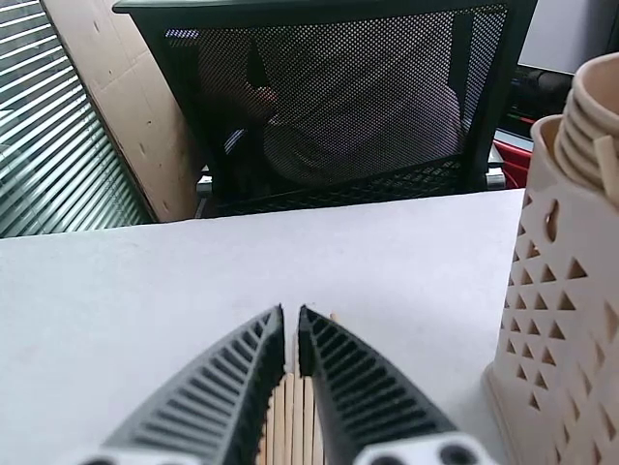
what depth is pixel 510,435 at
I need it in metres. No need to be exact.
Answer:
0.23
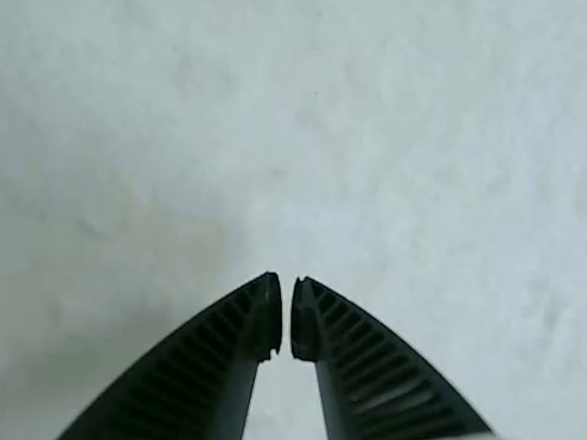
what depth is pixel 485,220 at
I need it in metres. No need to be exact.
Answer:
0.19
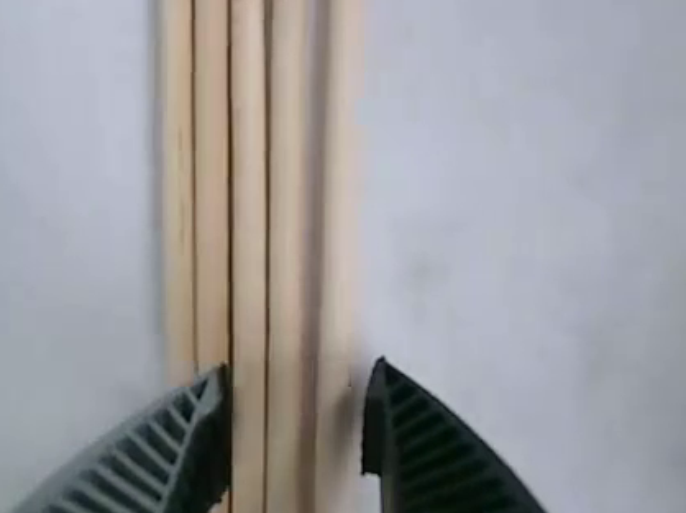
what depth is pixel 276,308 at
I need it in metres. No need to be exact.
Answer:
0.14
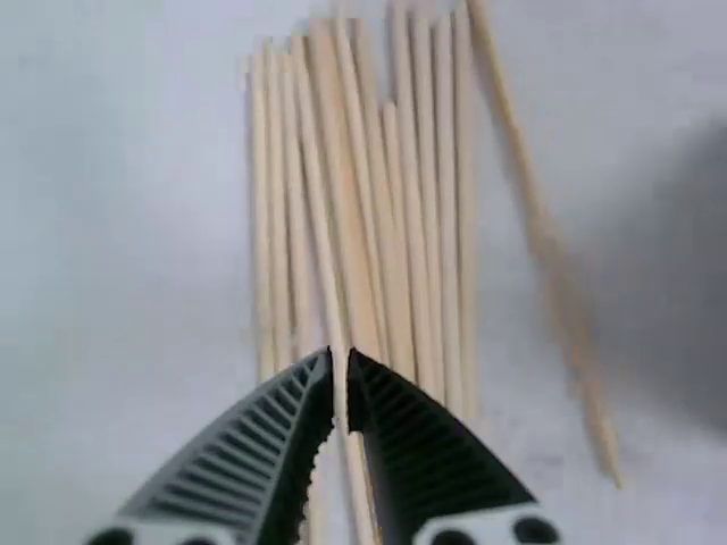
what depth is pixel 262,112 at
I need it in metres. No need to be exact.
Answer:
0.19
